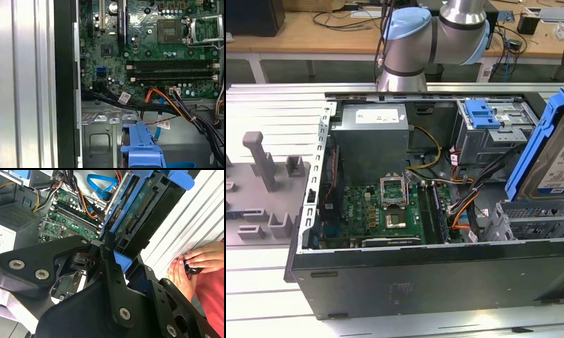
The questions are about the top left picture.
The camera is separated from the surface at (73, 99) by 283 mm.
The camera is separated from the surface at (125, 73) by 440 mm.
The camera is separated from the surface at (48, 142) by 457 mm.
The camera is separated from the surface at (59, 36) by 285 mm.
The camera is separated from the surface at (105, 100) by 390 mm.
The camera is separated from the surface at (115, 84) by 438 mm.
